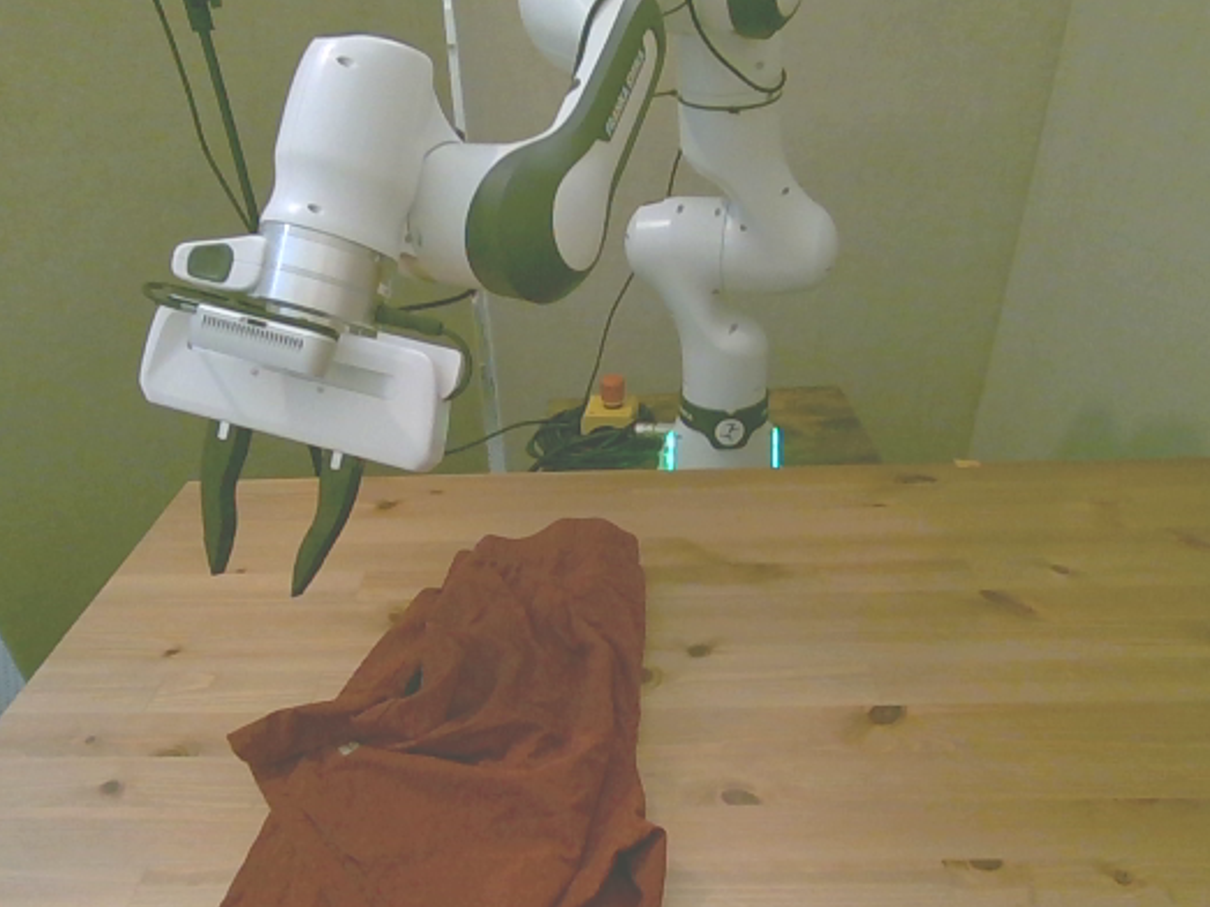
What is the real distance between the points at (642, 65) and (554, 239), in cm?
16.8
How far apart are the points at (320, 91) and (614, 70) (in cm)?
19.8
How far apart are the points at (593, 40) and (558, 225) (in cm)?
15.9
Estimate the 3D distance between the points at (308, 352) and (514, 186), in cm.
16.5
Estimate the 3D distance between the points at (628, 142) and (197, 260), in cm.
29.8
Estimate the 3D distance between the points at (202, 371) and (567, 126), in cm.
28.3
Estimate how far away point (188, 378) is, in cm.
57.8
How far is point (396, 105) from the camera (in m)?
0.539
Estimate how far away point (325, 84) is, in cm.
52.6
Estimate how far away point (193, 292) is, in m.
0.564
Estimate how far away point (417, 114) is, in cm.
55.5
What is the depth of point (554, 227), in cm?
56.1
